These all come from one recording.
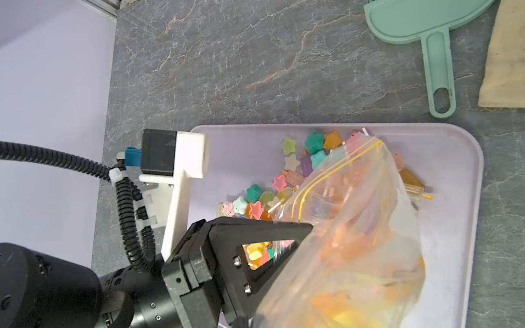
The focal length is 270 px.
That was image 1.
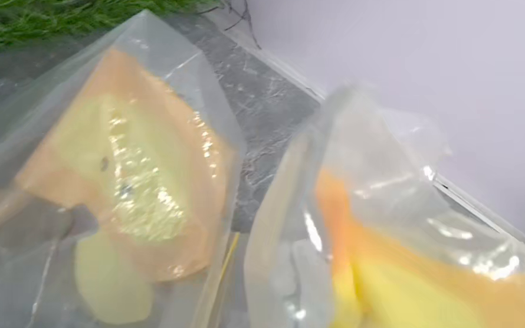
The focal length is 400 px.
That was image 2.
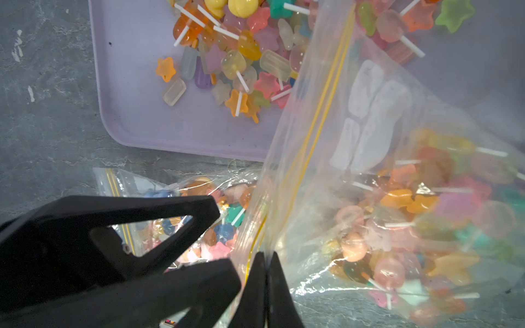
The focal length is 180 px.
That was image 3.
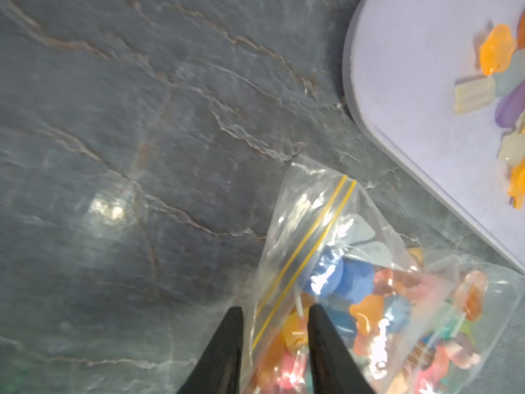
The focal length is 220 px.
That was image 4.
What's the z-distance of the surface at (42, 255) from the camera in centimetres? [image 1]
14.7 centimetres

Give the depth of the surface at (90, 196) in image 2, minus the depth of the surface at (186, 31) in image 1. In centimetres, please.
-27.6 centimetres

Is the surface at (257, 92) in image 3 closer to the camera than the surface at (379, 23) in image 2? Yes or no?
yes

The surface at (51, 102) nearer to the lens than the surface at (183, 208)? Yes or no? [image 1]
no

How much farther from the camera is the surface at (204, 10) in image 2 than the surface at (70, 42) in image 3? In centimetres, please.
17.0 centimetres

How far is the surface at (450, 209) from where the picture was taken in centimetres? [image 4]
13.2 centimetres

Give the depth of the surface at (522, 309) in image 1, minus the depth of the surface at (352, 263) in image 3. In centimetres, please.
6.4 centimetres

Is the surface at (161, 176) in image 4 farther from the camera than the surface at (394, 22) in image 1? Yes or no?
no

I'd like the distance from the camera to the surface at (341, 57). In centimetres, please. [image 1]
33.8 centimetres

